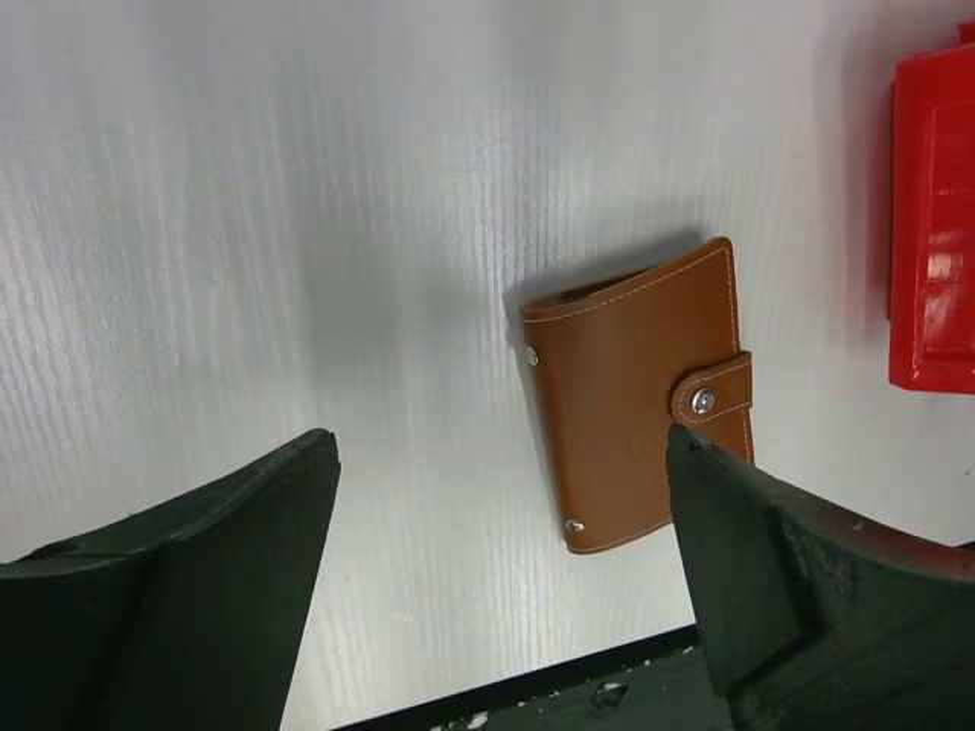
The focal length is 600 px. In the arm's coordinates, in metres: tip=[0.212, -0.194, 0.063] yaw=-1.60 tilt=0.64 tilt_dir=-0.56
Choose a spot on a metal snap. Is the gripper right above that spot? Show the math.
Metal snap: at (703, 402)
Going straight down, the gripper lands at: (444, 377)
Error right in the image ≈ 0.089 m
Error up in the image ≈ -0.015 m
Image right, in the arm's axes = (cos(yaw), sin(yaw)) = (cos(-1.60), sin(-1.60)) = (-0.029, -1.000)
Image up, in the arm's axes = (-sin(yaw), cos(yaw)) = (1.000, -0.029)
Move = error right × image right + error up × image up = 0.089 × (-0.029, -1.000) + (-0.015) × (1.000, -0.029) = (-0.018, -0.089) m
Goal = tip + move = (0.212, -0.194) + (-0.018, -0.089) = (0.194, -0.283) m
Distance to move = √((-0.018)² + (-0.089)²) = 0.091 m
Lined up (within 0.02 m)? 0.091 ≥ 0.02, so no
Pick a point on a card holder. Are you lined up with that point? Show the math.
Card holder: at (634, 354)
Going straight down, the gripper lands at: (444, 377)
Error right in the image ≈ 0.061 m
Error up in the image ≈ 0.006 m
Image right, in the arm's axes = (cos(yaw), sin(yaw)) = (cos(-1.60), sin(-1.60)) = (-0.029, -1.000)
Image up, in the arm's axes = (-sin(yaw), cos(yaw)) = (1.000, -0.029)
Move = error right × image right + error up × image up = 0.061 × (-0.029, -1.000) + 0.006 × (1.000, -0.029) = (0.004, -0.061) m
Goal = tip + move = (0.212, -0.194) + (0.004, -0.061) = (0.216, -0.255) m
Distance to move = √(0.004² + (-0.061)²) = 0.061 m
Lined up (within 0.02 m)? 0.061 ≥ 0.02, so no
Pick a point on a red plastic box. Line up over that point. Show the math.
Red plastic box: at (933, 277)
Going straight down, the gripper lands at: (444, 377)
Error right in the image ≈ 0.164 m
Error up in the image ≈ 0.028 m
Image right, in the arm's axes = (cos(yaw), sin(yaw)) = (cos(-1.60), sin(-1.60)) = (-0.029, -1.000)
Image up, in the arm's axes = (-sin(yaw), cos(yaw)) = (1.000, -0.029)
Move = error right × image right + error up × image up = 0.164 × (-0.029, -1.000) + 0.028 × (1.000, -0.029) = (0.023, -0.165) m
Goal = tip + move = (0.212, -0.194) + (0.023, -0.165) = (0.235, -0.359) m
Distance to move = √(0.023² + (-0.165)²) = 0.167 m
Lined up to begin with (within 0.02 m)? 0.167 ≥ 0.02, so no
